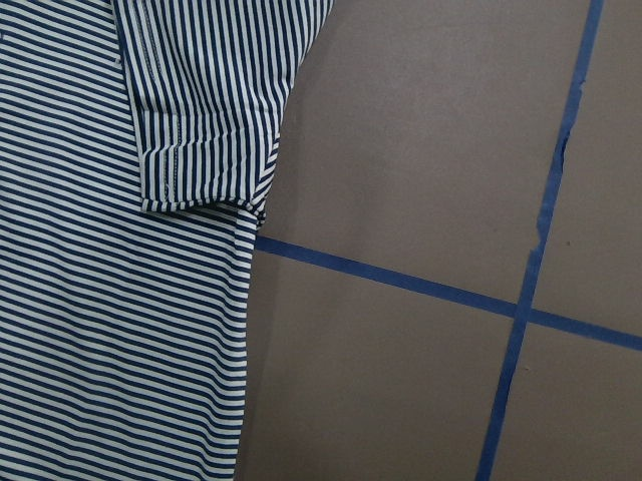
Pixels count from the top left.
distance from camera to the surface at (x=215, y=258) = 30.5 centimetres
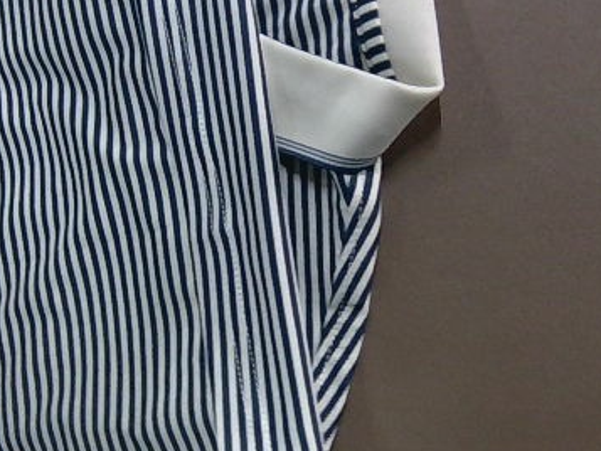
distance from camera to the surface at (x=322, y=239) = 31.6 centimetres
